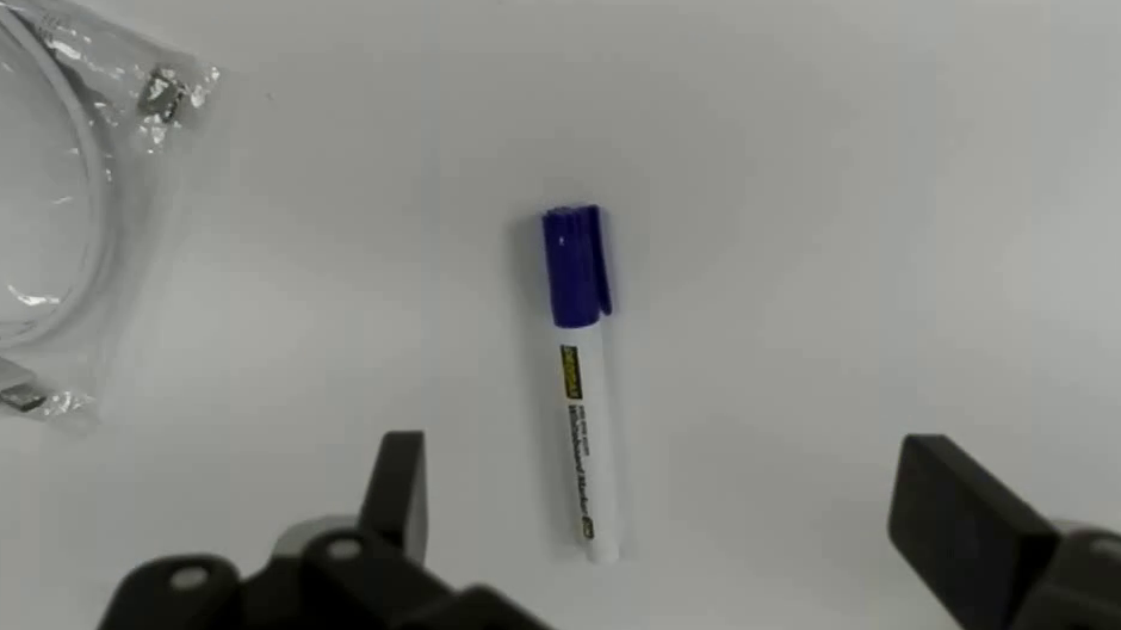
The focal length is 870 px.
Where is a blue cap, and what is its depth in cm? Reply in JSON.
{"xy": [574, 222], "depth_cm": 27.7}
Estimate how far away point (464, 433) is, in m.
0.32
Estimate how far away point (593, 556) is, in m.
0.33
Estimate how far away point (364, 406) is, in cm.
32.1
